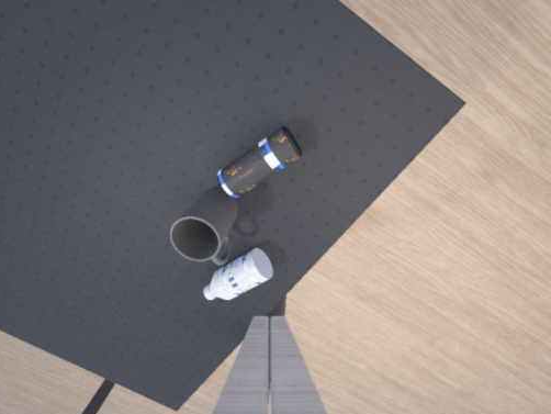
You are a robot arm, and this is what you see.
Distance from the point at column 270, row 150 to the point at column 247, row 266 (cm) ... 21.3
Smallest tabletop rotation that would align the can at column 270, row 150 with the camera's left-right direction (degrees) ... 35
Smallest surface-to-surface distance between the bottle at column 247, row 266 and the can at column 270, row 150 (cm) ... 10.9
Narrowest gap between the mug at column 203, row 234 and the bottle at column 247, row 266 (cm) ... 2.8
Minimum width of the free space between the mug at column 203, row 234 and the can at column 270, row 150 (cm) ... 1.8
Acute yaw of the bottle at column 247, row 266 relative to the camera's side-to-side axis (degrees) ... 37
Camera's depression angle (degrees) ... 64
